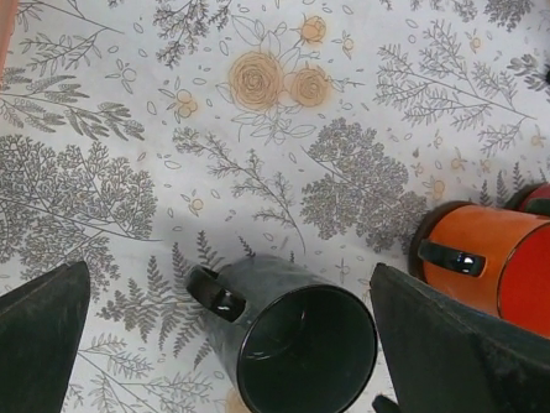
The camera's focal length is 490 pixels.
Depth reading at the spot at (145, 344)? [cm] Digits only.
32.8
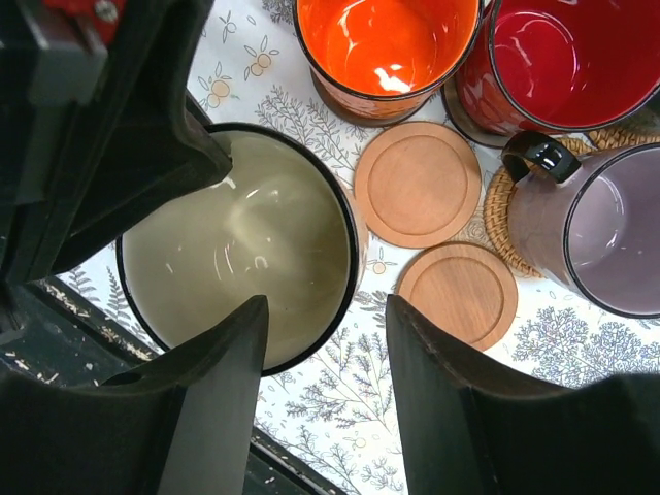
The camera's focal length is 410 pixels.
Depth reading at the spot at (635, 140)? [cm] Digits only.
27.4
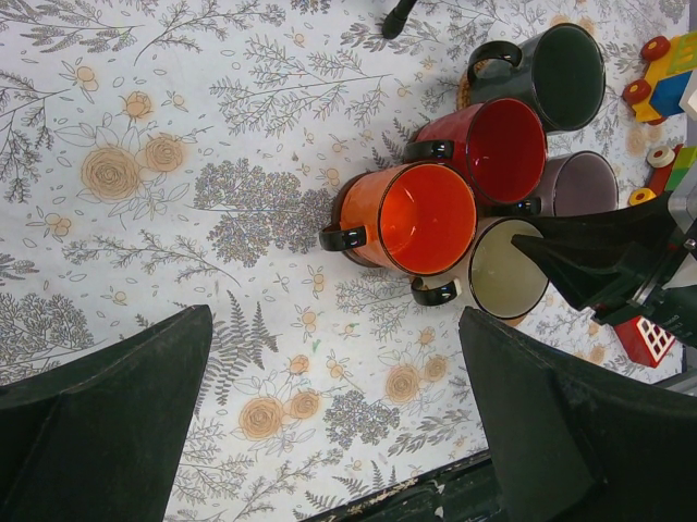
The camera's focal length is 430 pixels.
Depth reading at the spot at (613, 353)? [cm] Digits only.
57.3
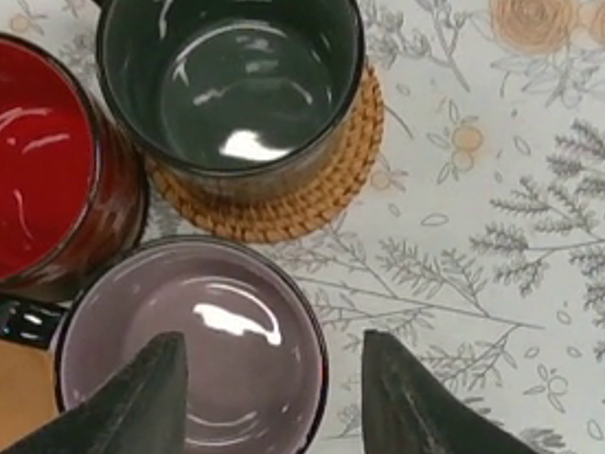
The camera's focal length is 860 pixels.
Depth reading at the spot at (226, 106)? [cm] Digits only.
37.3
